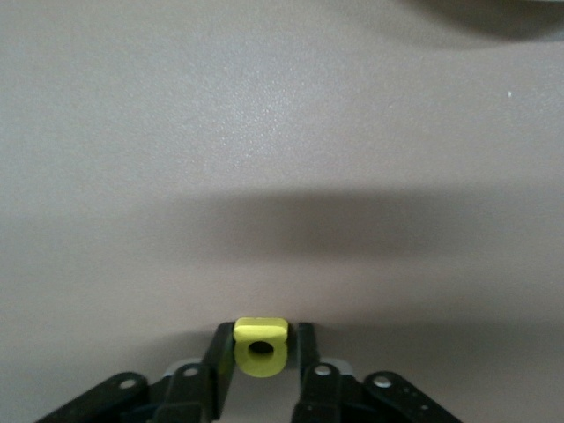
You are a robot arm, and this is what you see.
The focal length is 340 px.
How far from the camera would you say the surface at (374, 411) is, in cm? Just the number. 10.4
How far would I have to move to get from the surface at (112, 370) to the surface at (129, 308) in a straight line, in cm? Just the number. 3.3
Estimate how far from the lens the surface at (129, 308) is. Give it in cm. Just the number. 15.5
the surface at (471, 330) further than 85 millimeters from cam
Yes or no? yes
